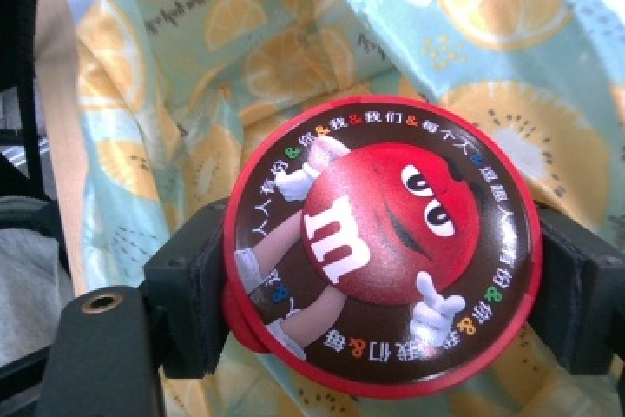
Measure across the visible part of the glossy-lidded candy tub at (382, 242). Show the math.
True size ≈ 6.5 cm
Opposite edges: (240, 175), (524, 317)
Size in the image = √((524 - 240)² + (317 - 175)²) = 318 px
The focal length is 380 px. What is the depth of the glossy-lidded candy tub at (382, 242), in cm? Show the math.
Depth = focal length · true size / size in the image = 380 · 6.5 / 318 = 7.8 cm
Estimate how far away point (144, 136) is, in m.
0.131
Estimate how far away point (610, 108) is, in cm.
7.3
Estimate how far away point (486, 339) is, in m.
0.072
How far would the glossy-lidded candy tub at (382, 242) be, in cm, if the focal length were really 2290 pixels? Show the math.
Depth = focal length · true size / size in the image = 2290 · 6.5 / 318 = 46.8 cm
